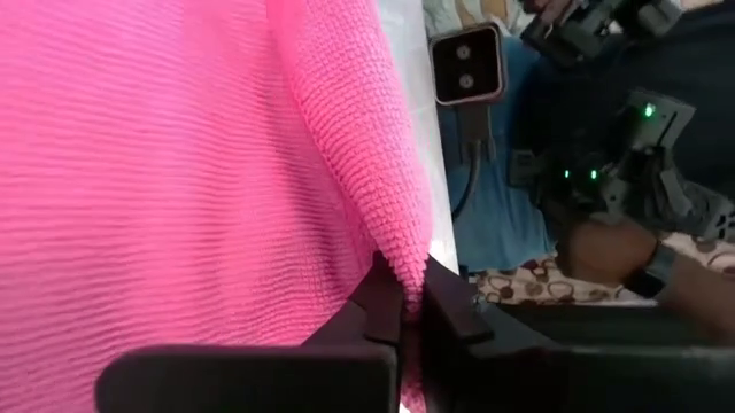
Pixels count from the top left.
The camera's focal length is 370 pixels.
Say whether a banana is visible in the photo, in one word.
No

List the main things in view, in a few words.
Pink cloth, black gripper jaws, white table edge, a person holding a device

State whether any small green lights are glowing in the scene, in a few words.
Yes, small green lights glow

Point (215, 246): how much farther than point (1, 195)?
0.034 m

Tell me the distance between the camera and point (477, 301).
0.074 m

